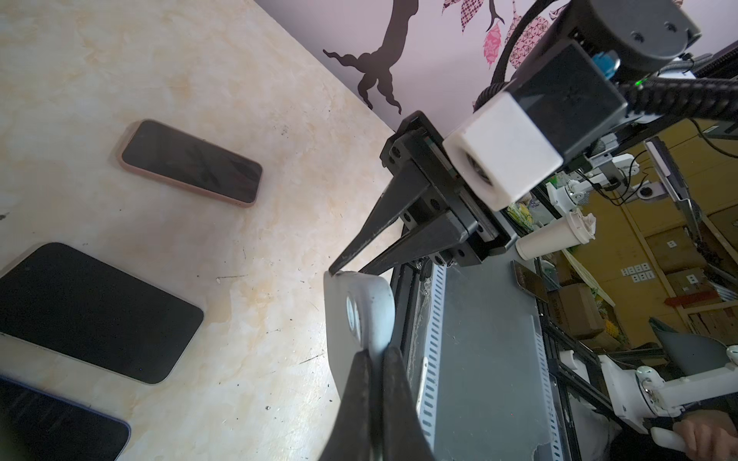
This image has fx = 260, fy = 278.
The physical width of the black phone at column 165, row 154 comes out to 0.073 m.
